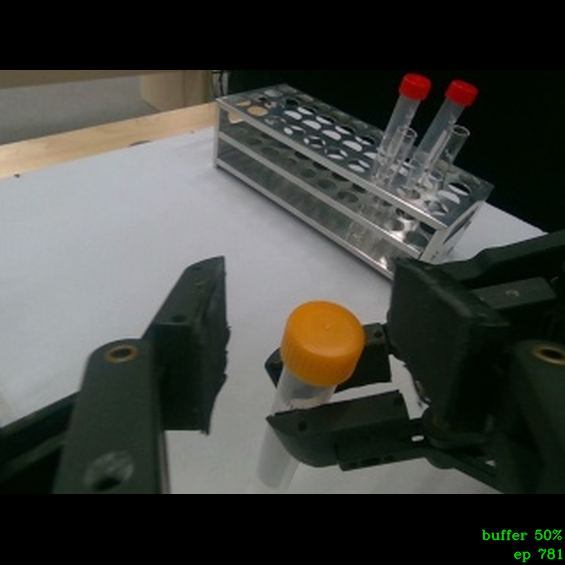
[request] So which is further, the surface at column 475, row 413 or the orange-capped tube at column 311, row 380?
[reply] The orange-capped tube at column 311, row 380.
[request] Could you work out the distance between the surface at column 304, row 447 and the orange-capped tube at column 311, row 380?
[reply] 21 millimetres.
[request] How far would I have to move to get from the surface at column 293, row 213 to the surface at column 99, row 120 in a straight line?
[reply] 1892 millimetres.
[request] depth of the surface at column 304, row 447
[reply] 110 millimetres.
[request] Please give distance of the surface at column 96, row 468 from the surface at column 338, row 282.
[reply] 280 millimetres.
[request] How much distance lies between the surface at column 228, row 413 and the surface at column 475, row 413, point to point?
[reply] 171 millimetres.
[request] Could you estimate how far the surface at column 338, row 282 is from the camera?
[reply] 318 millimetres.
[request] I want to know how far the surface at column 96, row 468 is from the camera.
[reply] 47 millimetres.
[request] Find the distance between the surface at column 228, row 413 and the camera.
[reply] 222 millimetres.
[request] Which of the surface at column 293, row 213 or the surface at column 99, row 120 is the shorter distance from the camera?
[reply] The surface at column 293, row 213.
